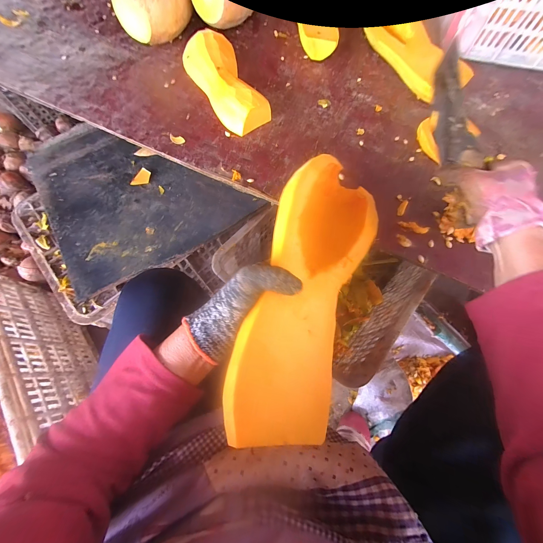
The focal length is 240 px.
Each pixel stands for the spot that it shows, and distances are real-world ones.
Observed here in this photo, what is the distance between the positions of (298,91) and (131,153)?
0.409m

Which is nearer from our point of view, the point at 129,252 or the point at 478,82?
the point at 129,252

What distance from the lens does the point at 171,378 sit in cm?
23.2

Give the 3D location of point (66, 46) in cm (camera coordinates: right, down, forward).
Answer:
(-53.6, -58.8, 61.9)

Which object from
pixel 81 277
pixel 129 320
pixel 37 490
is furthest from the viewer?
pixel 81 277

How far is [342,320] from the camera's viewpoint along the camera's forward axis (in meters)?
0.662

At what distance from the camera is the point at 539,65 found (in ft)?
1.887

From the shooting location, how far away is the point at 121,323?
0.295m

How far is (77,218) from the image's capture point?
0.479 metres

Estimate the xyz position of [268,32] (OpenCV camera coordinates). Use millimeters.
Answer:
(-9, -646, 641)

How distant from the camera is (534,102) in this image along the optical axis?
534 millimetres

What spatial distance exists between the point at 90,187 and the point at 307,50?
0.591 meters

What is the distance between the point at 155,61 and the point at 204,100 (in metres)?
0.208

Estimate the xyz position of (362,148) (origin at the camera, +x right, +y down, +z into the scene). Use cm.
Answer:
(18.4, -24.7, 47.6)

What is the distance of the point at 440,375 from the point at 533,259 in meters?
0.188

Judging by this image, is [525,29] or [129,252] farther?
[525,29]

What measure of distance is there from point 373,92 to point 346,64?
4.67 inches

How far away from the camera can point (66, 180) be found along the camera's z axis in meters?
0.514

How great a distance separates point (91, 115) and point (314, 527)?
775 mm

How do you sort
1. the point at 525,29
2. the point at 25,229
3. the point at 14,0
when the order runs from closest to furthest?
the point at 25,229 < the point at 525,29 < the point at 14,0

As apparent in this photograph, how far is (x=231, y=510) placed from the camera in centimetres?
20.9

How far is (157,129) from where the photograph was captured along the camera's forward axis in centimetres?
49.9

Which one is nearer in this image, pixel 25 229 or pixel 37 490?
pixel 37 490
